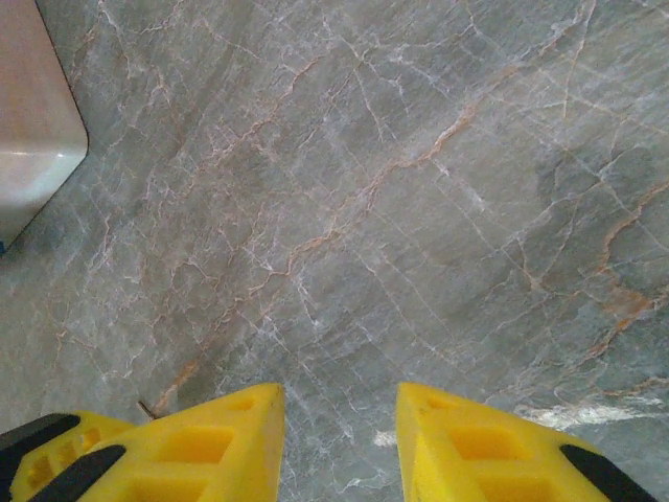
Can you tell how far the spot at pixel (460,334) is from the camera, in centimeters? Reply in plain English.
Relative to the camera, the spot at pixel (460,334) sits at a depth of 13.6 cm.

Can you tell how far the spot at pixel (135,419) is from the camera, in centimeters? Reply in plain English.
Relative to the camera, the spot at pixel (135,419) sits at a depth of 24.2 cm.

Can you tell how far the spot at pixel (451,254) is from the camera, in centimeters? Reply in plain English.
Relative to the camera, the spot at pixel (451,254) sits at a depth of 13.4 cm.

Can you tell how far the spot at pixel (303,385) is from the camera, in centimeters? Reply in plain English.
Relative to the camera, the spot at pixel (303,385) sits at a depth of 17.3 cm.

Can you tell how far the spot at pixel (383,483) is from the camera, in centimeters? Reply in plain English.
Relative to the camera, the spot at pixel (383,483) sits at a depth of 15.9 cm.

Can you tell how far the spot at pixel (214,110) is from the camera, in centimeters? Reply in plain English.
Relative to the camera, the spot at pixel (214,110) sits at a depth of 17.8 cm.

